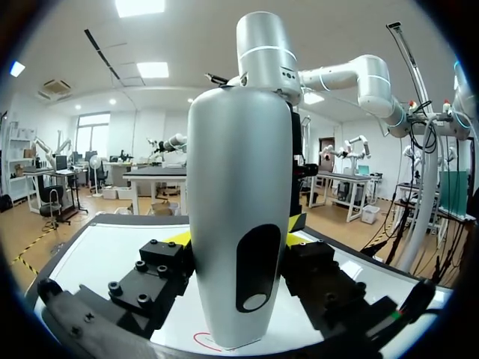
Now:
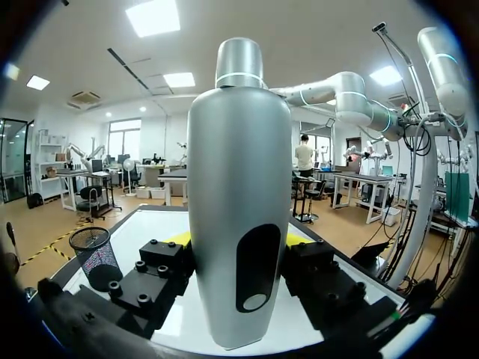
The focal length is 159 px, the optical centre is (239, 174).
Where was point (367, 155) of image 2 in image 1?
[345, 154]
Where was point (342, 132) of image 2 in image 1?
[315, 132]
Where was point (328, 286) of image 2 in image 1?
on the gripper
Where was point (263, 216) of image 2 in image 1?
moved
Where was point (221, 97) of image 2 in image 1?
moved
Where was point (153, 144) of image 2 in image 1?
[121, 140]
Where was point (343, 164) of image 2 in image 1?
[317, 163]
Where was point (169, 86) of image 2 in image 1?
[141, 76]
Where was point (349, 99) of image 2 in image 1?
[376, 84]
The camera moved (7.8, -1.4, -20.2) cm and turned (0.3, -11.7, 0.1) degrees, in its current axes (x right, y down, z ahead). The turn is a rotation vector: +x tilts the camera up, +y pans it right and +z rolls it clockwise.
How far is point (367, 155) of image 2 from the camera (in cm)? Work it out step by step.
Same point in image 1: (345, 154)
Lens distortion: too large to triangulate
Depth ~ 237.5 cm
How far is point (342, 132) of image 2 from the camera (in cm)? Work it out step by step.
Same point in image 1: (315, 132)
Lens distortion: too large to triangulate
Depth ~ 484.3 cm
